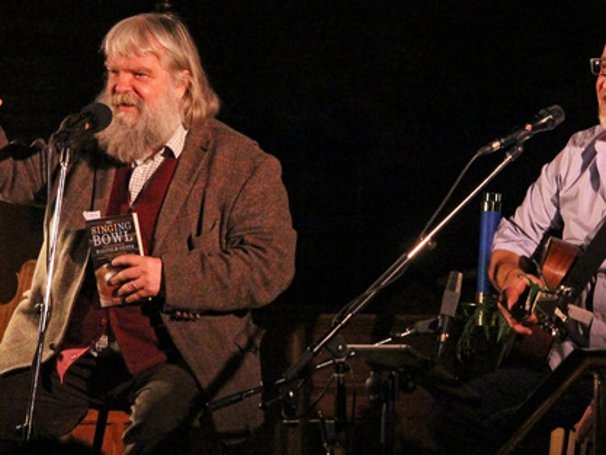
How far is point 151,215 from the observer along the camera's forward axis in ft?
26.2

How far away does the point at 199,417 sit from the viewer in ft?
25.4

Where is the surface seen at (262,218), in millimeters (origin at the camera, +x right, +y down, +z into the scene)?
(-149, -32, 8035)

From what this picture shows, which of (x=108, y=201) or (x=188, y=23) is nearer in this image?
(x=108, y=201)

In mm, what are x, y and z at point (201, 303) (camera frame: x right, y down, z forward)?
(-354, 263, 7620)

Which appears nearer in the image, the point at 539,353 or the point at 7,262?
the point at 539,353

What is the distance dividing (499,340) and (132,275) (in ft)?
5.79

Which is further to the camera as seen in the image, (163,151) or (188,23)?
(188,23)

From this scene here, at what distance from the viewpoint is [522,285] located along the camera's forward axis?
316 inches

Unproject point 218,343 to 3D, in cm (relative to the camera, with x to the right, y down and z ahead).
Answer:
(-30, 42, 781)

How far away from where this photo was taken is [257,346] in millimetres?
8145

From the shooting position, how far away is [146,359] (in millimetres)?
7753

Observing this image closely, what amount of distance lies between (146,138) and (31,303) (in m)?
0.76

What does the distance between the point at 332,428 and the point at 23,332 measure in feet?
5.27

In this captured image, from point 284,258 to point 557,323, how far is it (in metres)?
1.04

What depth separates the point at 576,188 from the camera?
8.54 meters

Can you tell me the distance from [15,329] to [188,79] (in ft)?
4.14

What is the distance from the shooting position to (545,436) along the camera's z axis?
851 centimetres

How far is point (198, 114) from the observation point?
850 cm

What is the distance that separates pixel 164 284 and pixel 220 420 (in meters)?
0.53

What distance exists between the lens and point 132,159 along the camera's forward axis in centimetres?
825
